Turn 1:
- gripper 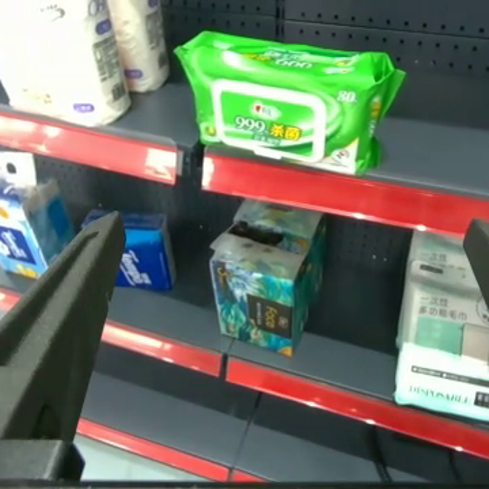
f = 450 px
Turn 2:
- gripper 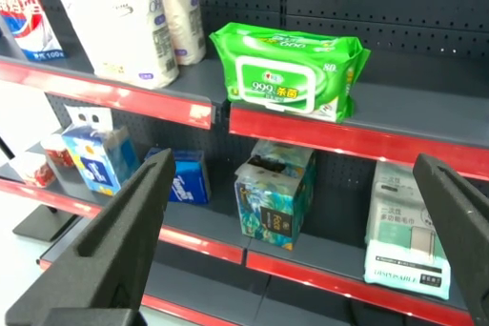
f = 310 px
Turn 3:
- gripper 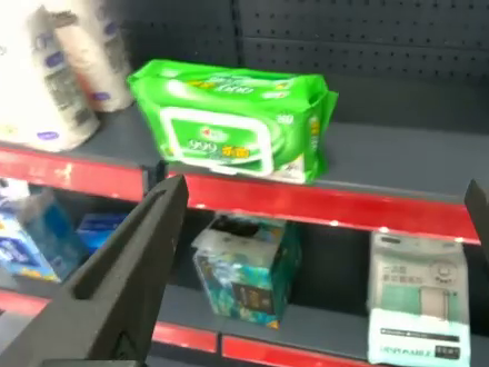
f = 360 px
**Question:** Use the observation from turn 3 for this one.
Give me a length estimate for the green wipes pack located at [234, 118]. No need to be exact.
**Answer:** It measures roughly 8 inches.

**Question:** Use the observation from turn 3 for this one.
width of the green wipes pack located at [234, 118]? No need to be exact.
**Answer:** I'd estimate 5 inches.

